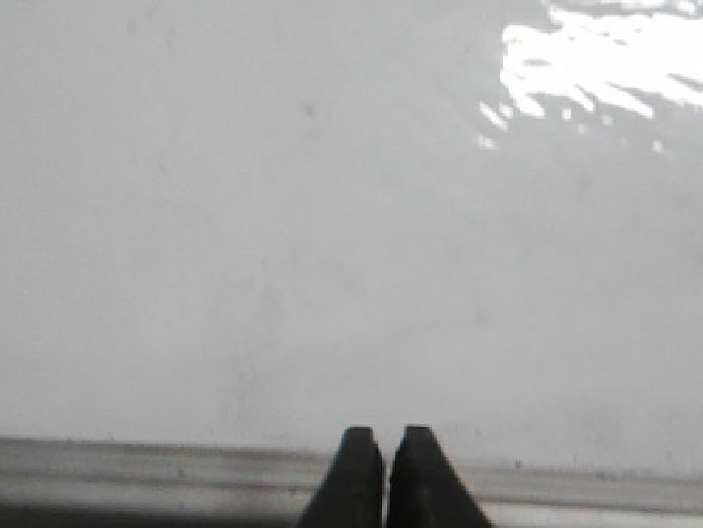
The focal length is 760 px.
**How far would I have to move to get from pixel (490, 291) to pixel (429, 513) in a straight line? (in millimeters) A rough figure will do. Just the number.**
146

**What depth does the camera see pixel (115, 194) at? (in millimeters) A rough figure will do. Just the number.**
249

**Camera distance of pixel (92, 418)? (in millimeters) A rough figure will do. Just the number.**
236

**Find the depth of pixel (429, 513). (in millimeters) A rough figure will do. Just the number.**
86

**Depth to pixel (344, 68), please. (in millimeters) A rough figure will do. Just the number.**
247

**Please tell me the depth of pixel (609, 477) as seen from the camera. (in millimeters) A rough figure will do. Just the number.**
212

**In this image, is pixel (490, 291) over 490 mm away from the camera? (Y/N)**
N

**How far off is pixel (305, 152) from whoever took this picture? (in millimeters) A rough figure will do. Just the number.**
243

